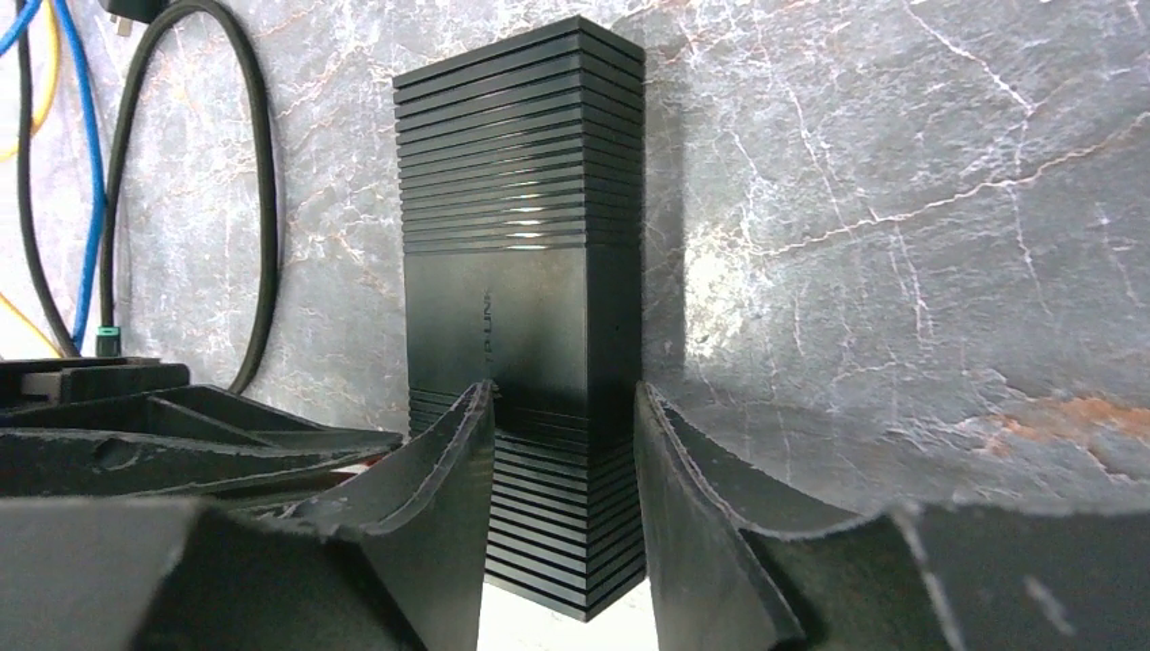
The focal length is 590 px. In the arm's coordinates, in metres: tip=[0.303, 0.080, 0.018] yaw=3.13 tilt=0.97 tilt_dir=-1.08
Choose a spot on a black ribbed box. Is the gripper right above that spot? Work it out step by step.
Black ribbed box: pixel (521, 111)
Going straight down, the gripper lands at: (567, 394)
Error right in the picture ≈ -0.004 m
Error up in the picture ≈ 0.069 m
Picture right, in the arm's axes = (cos(yaw), sin(yaw)) = (cos(3.13), sin(3.13)) = (-1.000, 0.012)
Picture up, in the arm's axes = (-sin(yaw), cos(yaw)) = (-0.012, -1.000)
Move = error right * picture right + error up * picture up = -0.004 * (-1.000, 0.012) + 0.069 * (-0.012, -1.000) = (0.003, -0.069) m
New position = tip + move = (0.303, 0.080) + (0.003, -0.069) = (0.306, 0.011) m
Distance to move = sqrt(0.003^2 + (-0.069)^2) = 0.069 m
Lined up (within 0.02 m)? 0.069 >= 0.02, so no
